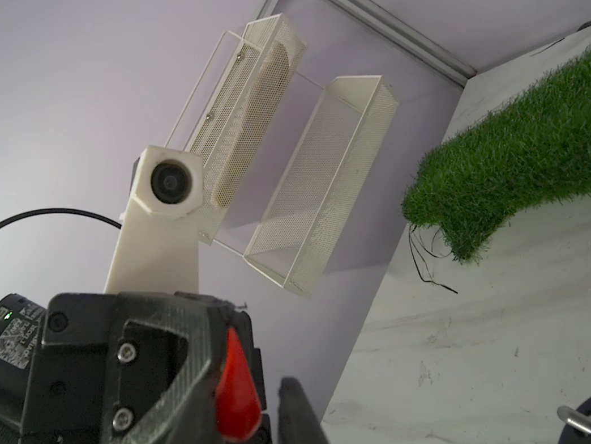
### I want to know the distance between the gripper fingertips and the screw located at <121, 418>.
0.067 m.

